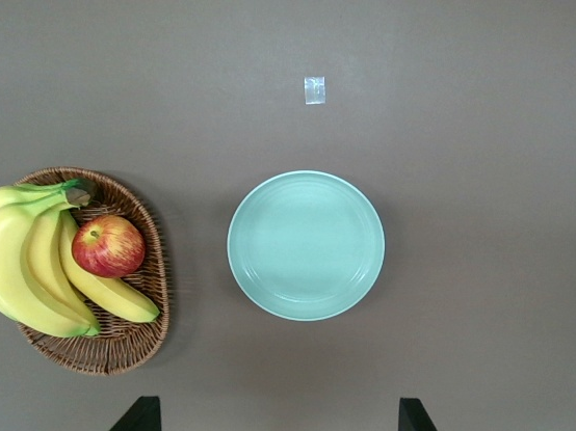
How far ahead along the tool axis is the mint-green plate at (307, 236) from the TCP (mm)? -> 367 mm
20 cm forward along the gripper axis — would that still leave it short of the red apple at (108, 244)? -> Yes
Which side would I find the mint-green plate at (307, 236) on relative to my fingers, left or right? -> Right
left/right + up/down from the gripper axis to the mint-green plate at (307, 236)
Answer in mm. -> Right 10 mm, up 53 mm
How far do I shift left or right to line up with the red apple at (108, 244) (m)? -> Left 0.214 m
